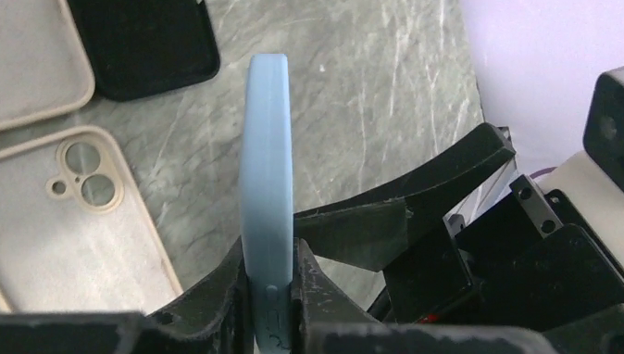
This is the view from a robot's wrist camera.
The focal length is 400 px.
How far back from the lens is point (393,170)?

About 15 in

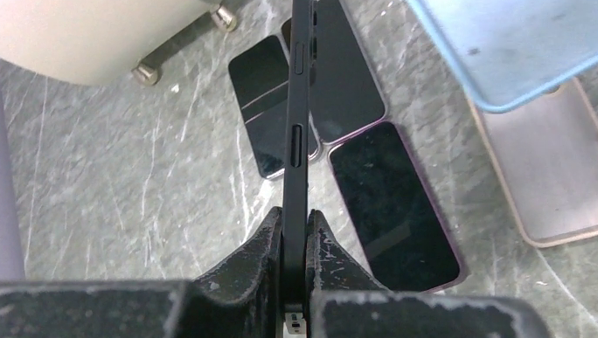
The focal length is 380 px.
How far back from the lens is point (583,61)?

About 6 in

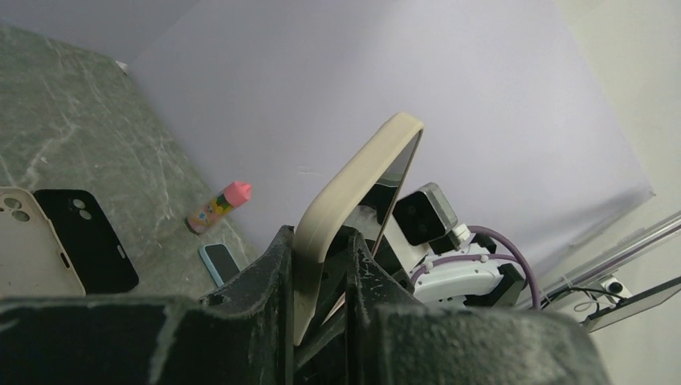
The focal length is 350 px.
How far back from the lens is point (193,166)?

About 31 in

